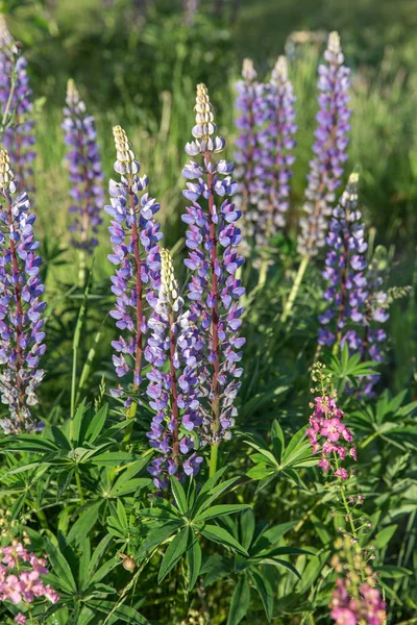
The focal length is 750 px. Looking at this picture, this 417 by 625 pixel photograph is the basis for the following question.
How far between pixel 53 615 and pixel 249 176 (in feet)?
6.94

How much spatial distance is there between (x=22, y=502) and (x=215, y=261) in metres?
0.82

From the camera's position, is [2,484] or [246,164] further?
[246,164]

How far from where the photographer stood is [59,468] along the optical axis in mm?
2016

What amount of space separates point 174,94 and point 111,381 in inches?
161

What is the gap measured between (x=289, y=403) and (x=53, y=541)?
92 cm

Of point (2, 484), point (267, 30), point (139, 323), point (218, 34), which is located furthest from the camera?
point (267, 30)

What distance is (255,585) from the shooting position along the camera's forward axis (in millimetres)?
1961

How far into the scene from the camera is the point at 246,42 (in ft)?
34.0

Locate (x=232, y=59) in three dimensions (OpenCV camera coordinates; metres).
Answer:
(0.25, -2.54, 7.54)

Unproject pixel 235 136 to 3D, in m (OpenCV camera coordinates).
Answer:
(0.21, -1.36, 5.79)

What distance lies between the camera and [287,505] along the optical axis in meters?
2.67

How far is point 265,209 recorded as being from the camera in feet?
11.6

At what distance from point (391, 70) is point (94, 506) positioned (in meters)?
7.88

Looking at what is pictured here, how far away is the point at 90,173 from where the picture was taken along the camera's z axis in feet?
10.9

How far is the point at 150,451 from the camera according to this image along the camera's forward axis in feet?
6.87

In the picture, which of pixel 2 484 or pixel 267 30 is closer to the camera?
pixel 2 484

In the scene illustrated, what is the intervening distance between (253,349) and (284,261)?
1.70 ft

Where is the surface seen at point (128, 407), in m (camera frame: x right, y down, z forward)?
(-0.23, 0.27, 2.16)

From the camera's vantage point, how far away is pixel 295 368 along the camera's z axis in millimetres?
2842

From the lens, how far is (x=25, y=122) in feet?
11.0

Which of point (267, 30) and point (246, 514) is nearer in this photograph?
point (246, 514)

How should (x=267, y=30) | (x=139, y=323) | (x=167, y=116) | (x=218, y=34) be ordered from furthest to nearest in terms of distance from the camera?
(x=267, y=30)
(x=218, y=34)
(x=167, y=116)
(x=139, y=323)
